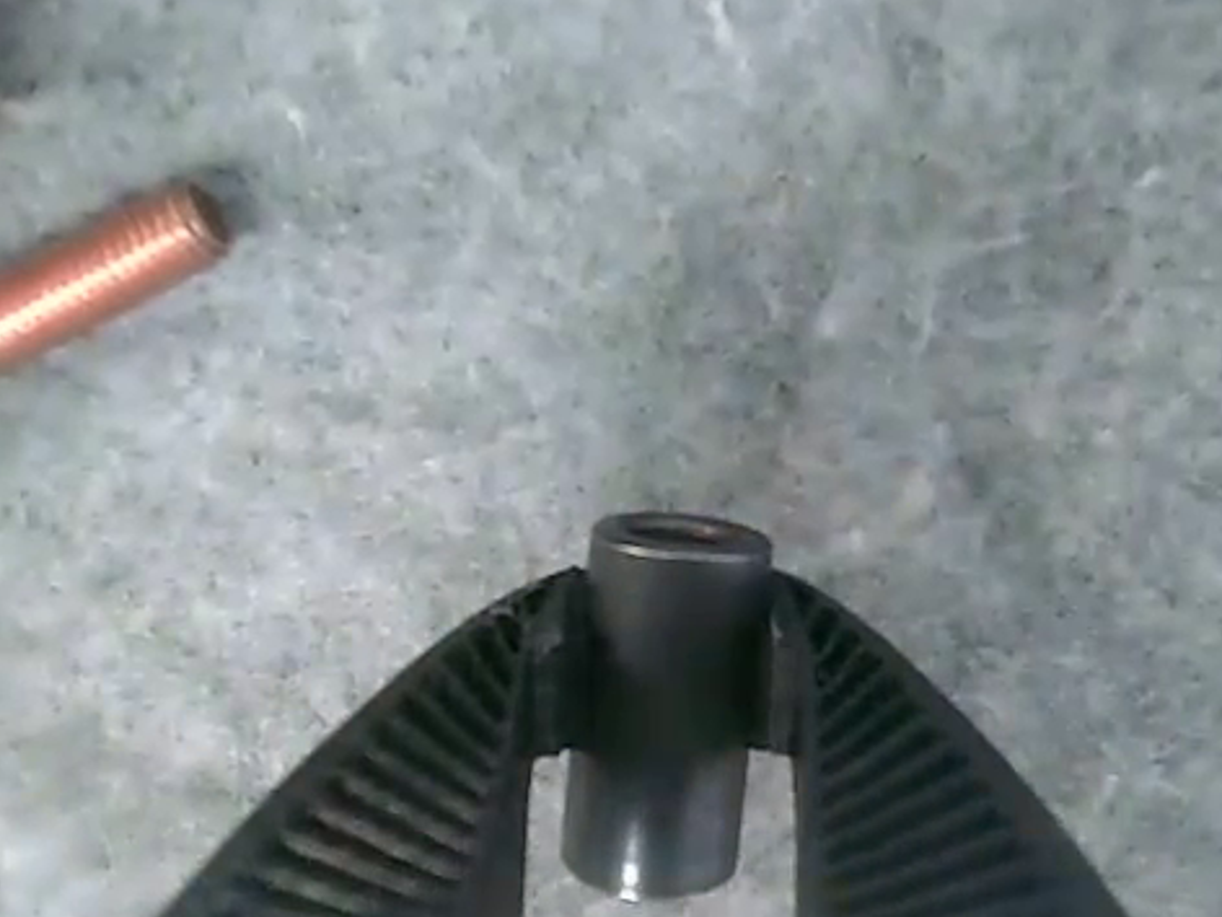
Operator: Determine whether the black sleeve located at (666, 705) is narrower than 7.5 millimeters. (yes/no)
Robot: no
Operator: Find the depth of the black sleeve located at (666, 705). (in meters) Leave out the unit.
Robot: 0.12
